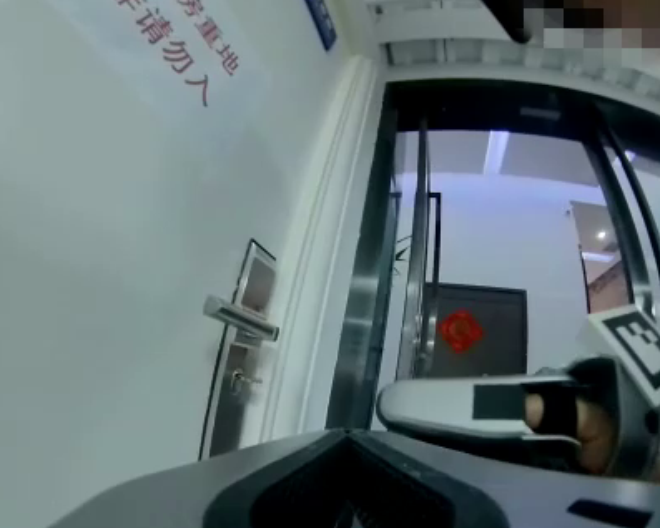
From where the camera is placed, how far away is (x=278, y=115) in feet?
1.411

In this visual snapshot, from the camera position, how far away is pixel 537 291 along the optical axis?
2.863m

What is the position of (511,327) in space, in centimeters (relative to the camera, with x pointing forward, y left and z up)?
(273.2, -235.0, -74.9)

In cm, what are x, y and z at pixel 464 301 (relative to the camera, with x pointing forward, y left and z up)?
(305.4, -178.8, -45.1)

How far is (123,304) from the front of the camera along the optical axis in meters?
0.199

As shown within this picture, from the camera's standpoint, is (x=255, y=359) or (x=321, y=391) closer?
(x=255, y=359)

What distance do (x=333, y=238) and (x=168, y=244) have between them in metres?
0.339

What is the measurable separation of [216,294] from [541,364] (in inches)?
146.56

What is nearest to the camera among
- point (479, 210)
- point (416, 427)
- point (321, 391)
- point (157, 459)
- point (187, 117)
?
point (416, 427)

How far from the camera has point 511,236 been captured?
10.873 ft

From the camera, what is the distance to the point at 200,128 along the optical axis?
0.924ft

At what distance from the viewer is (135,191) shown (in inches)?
8.36

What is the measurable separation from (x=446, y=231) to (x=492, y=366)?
200.5cm

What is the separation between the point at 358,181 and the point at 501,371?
121.58 inches

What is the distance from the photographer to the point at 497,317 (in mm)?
2841

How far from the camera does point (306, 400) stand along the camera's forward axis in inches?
16.09

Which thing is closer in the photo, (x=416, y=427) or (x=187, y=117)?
(x=416, y=427)

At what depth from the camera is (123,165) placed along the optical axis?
0.653ft

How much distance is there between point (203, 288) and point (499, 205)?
4.470 meters

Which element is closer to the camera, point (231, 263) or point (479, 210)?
point (231, 263)

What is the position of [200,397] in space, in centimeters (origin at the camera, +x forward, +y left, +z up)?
(27.0, 16.8, -16.5)

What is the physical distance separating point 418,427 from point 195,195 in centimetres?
31.9

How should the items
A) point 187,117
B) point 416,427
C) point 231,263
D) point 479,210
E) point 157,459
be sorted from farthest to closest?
point 479,210 > point 231,263 > point 187,117 > point 157,459 > point 416,427
